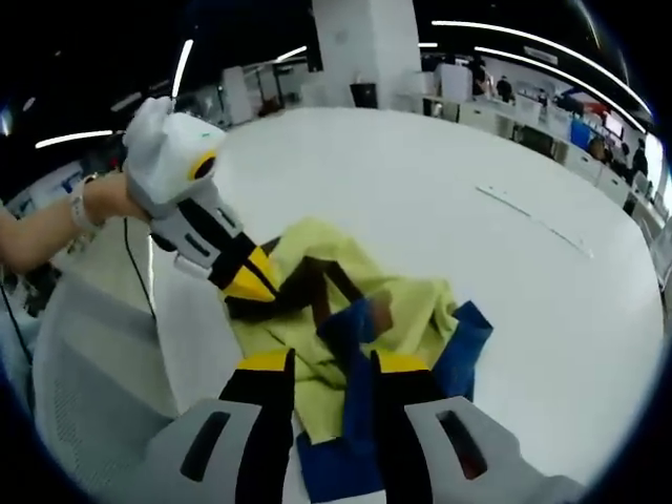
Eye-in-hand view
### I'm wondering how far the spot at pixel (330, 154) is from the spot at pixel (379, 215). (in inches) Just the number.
12.5

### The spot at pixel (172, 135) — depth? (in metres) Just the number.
0.106

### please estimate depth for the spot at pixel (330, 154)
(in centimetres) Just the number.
55.8

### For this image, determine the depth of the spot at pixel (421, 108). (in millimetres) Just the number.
2558

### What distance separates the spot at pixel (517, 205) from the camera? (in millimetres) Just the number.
307

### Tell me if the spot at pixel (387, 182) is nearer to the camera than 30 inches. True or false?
True.

